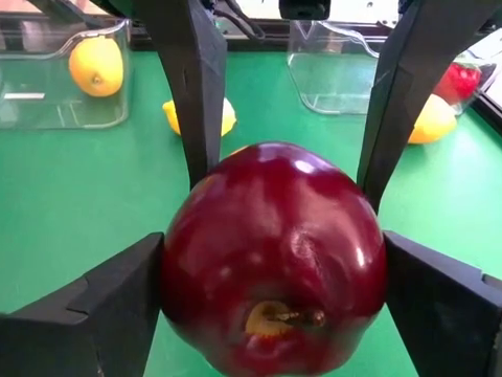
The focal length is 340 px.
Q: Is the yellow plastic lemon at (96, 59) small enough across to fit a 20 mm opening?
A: No
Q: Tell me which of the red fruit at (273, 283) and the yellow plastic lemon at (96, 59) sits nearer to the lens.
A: The red fruit
